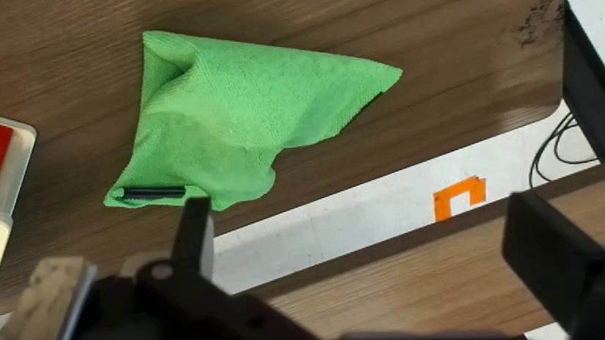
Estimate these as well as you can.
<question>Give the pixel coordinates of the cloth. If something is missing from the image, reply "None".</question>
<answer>(233, 110)</answer>
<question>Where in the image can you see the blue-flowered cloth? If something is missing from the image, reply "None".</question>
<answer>None</answer>
